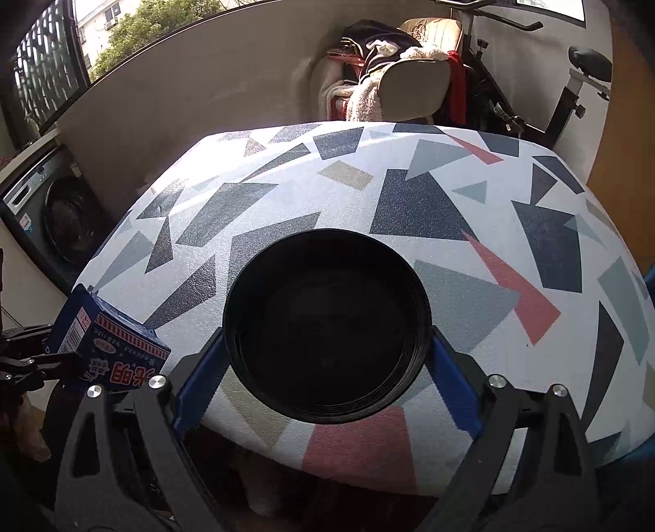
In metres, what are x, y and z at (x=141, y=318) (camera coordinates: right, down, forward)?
(-0.225, 0.067, 0.238)

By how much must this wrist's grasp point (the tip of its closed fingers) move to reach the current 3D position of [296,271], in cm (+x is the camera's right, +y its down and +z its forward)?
(-1.8, -3.2, 0.5)

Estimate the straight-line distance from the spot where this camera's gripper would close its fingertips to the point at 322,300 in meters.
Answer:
0.017

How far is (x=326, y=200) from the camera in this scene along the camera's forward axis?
1.028ft

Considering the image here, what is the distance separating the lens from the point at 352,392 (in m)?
0.109

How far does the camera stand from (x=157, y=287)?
0.266 meters

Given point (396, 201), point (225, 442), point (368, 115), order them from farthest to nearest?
point (368, 115)
point (396, 201)
point (225, 442)

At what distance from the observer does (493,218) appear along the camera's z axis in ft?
0.811

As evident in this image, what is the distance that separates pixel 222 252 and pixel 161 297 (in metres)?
0.097

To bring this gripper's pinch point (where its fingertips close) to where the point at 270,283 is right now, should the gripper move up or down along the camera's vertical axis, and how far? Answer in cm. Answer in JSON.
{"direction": "up", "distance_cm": 2.6}

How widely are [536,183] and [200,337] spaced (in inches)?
19.46

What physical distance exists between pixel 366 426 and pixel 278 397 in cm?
8.4

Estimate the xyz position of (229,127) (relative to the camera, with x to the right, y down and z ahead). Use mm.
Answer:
(-492, -680, 1070)

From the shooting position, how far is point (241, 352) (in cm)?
10.9

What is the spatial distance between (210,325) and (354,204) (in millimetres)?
212

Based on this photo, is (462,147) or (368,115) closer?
(462,147)

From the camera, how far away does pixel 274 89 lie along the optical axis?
1008mm

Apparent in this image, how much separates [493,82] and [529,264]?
1065mm

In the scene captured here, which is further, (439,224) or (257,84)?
(257,84)

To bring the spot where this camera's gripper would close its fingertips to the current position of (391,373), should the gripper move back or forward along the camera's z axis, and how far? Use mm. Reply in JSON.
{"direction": "back", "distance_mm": 19}

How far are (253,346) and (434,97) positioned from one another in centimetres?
101.7

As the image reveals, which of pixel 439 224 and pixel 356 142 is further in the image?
pixel 356 142

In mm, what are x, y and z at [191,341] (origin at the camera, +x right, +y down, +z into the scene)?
(-132, 76, 211)

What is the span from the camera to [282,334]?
0.401 ft

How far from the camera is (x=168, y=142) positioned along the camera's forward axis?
0.983 metres

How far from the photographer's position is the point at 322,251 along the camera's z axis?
132 millimetres

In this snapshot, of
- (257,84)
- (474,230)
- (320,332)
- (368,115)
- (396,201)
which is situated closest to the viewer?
(320,332)
